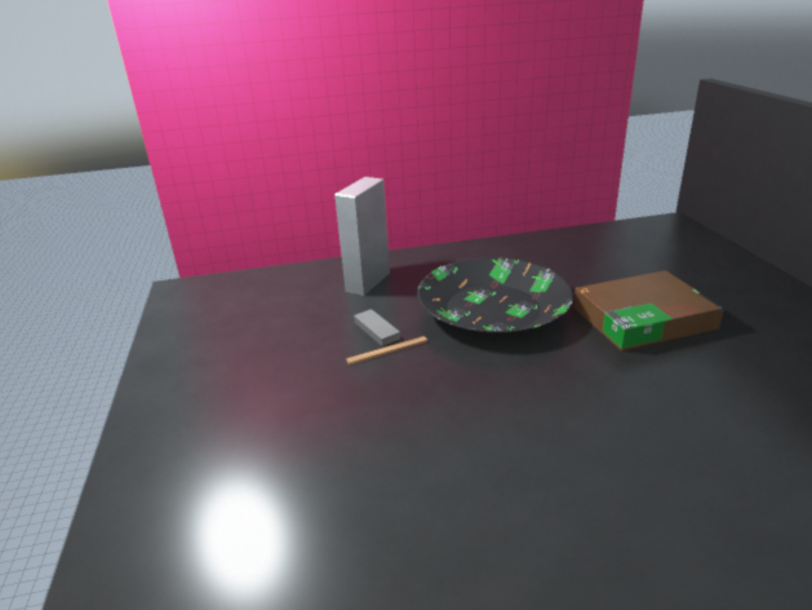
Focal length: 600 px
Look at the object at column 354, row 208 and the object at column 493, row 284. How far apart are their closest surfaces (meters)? 0.076
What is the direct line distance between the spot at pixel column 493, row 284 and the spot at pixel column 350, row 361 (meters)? 0.251
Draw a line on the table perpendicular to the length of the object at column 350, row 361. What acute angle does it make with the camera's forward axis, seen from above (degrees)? 24
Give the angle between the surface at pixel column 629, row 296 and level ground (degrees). 0
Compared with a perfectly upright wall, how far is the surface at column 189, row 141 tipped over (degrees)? 0
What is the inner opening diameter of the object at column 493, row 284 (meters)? 0.189
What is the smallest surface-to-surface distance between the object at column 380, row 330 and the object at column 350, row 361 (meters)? 0.010
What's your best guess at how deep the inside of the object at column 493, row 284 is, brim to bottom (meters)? 0.024
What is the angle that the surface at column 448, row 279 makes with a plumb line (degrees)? 56
